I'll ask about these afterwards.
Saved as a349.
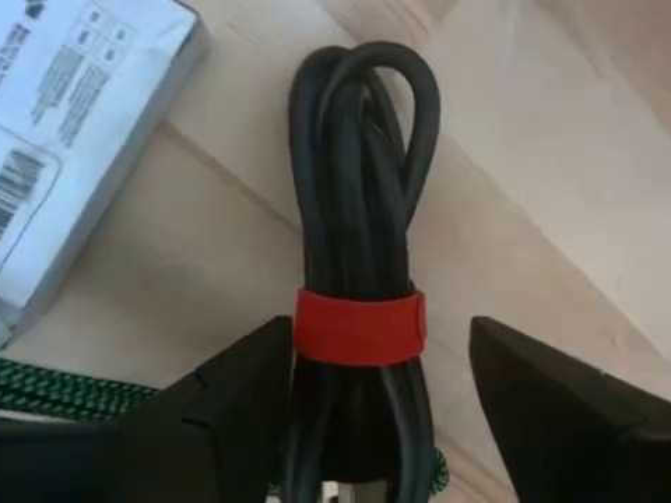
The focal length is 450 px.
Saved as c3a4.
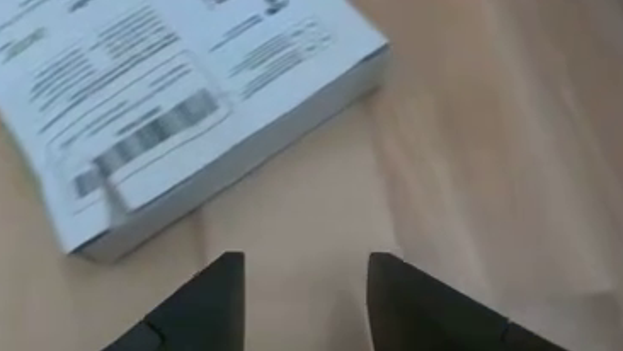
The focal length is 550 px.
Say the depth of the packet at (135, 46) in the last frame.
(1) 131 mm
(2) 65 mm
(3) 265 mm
1
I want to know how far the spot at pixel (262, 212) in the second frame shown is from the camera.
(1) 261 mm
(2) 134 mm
2
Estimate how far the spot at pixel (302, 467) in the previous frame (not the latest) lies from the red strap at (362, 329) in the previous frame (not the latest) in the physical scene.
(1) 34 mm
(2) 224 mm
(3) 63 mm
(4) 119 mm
1
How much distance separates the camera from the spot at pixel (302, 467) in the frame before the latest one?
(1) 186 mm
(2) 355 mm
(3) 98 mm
3
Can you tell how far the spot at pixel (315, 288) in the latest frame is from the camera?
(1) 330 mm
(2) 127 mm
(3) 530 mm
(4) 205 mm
2
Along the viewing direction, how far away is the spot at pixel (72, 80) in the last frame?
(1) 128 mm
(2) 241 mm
1
